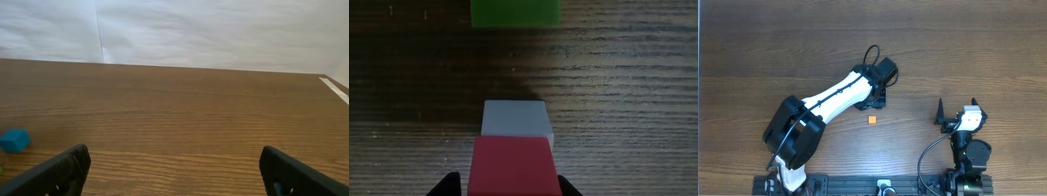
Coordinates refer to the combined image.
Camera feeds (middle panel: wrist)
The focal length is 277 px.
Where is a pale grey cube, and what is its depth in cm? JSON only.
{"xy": [517, 120], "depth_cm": 10.5}
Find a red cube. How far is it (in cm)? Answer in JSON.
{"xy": [514, 178], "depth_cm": 7.9}
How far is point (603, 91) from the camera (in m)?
0.118
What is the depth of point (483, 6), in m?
0.078
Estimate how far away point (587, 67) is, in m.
0.114
